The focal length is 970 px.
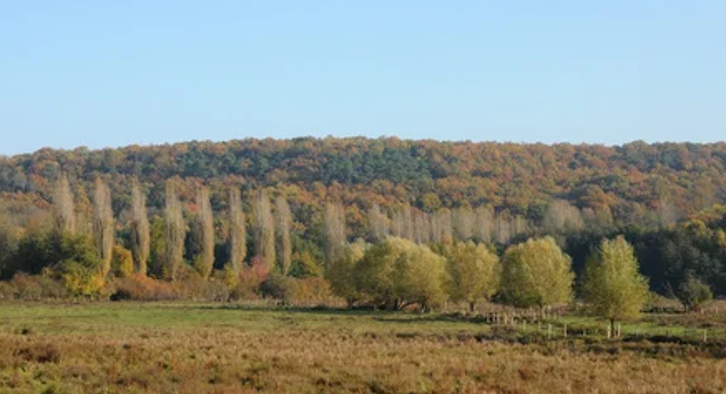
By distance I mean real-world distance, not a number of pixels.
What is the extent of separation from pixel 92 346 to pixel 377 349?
35.2ft

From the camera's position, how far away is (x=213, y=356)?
107 ft

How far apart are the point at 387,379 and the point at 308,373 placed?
290cm

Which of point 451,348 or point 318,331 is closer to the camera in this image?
point 451,348

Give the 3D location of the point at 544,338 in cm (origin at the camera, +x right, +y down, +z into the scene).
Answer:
(892, 696, 4737)

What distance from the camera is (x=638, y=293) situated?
55.1 metres

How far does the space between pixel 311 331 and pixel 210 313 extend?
2185 centimetres

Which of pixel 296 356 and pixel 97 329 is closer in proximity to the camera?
pixel 296 356

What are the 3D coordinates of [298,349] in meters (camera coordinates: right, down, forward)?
(-2.47, 5.83, 36.64)

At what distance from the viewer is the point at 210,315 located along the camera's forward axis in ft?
224

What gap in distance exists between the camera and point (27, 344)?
33.5 meters

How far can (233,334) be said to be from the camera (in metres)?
45.8

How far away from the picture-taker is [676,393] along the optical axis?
2294cm

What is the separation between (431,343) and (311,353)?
8867 millimetres

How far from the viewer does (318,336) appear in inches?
1807

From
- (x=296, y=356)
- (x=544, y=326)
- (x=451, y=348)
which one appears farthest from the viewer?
(x=544, y=326)

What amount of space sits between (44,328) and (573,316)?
41516 millimetres

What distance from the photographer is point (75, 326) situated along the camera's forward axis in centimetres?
5006

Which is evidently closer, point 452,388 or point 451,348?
point 452,388

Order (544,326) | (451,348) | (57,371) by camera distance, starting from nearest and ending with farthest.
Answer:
(57,371) < (451,348) < (544,326)

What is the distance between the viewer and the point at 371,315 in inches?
3032

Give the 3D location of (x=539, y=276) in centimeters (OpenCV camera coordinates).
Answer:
(1222, 554, 6684)

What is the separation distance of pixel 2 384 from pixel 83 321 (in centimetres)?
3329
